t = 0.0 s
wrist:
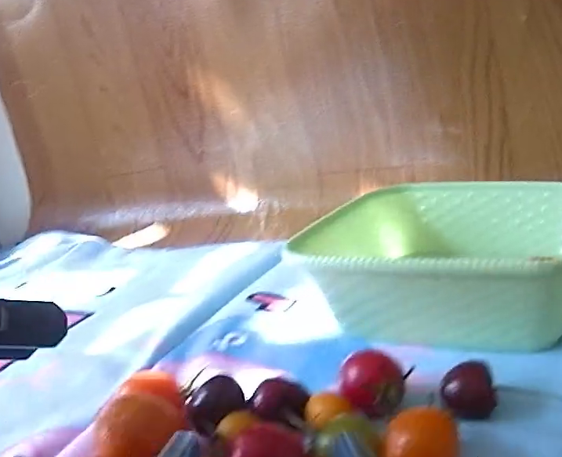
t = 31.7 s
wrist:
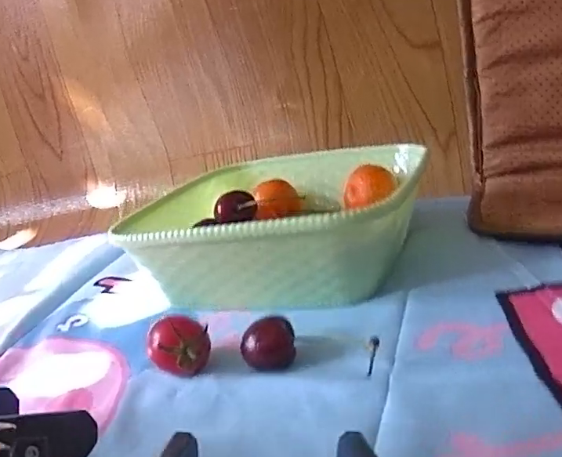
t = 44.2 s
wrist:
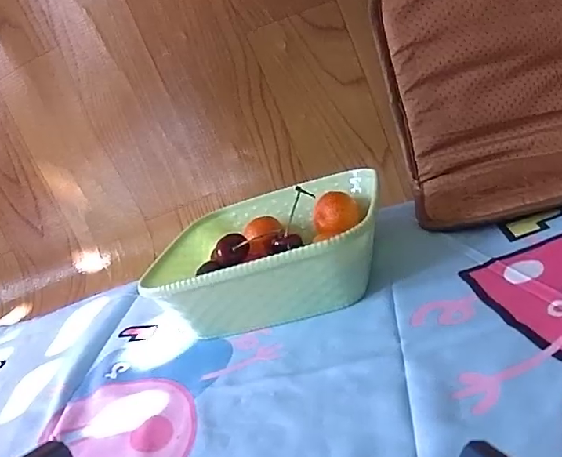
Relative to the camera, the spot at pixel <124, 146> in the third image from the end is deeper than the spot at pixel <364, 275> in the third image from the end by 351 millimeters.
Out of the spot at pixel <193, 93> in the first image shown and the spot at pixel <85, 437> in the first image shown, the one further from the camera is the spot at pixel <193, 93> in the first image shown.
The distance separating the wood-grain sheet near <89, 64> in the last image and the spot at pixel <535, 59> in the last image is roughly 430 millimeters.
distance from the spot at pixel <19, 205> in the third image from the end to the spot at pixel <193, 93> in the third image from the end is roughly 341 millimeters
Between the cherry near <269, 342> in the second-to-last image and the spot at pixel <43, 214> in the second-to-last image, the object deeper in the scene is the spot at pixel <43, 214> in the second-to-last image.
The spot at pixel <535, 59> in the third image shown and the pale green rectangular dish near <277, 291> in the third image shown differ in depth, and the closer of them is the pale green rectangular dish near <277, 291> in the third image shown.
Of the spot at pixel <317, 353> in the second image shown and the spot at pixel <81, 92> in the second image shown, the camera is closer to the spot at pixel <317, 353> in the second image shown.
